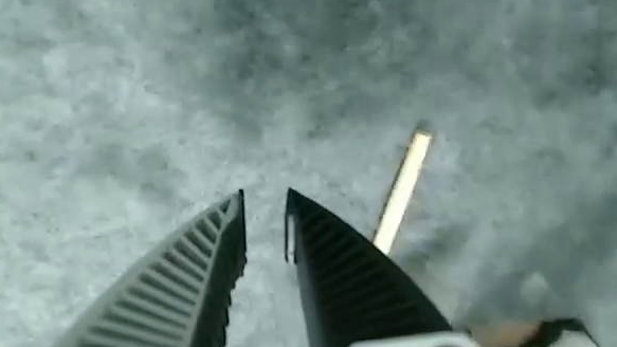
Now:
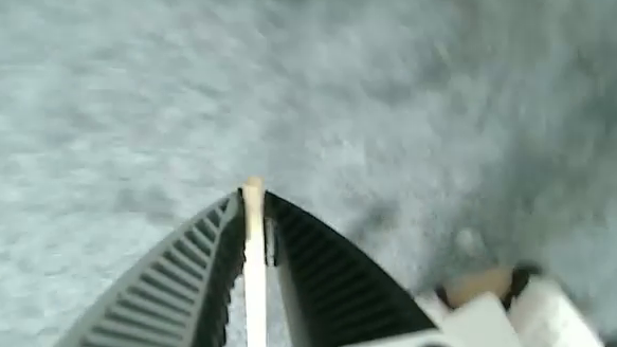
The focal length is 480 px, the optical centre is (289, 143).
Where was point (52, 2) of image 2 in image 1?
out of view
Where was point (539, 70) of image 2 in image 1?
out of view
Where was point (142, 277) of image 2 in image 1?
on the gripper
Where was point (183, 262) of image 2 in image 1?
on the gripper
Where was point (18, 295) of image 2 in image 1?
out of view
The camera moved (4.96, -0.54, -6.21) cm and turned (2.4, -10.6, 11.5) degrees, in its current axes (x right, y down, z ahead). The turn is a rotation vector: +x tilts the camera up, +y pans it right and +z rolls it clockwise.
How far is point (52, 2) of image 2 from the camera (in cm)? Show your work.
Match in image 1: out of view, so can't triangulate
Estimated depth: about 14.6 cm
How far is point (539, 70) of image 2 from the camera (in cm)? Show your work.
Match in image 1: out of view, so can't triangulate
Estimated depth: about 18.0 cm
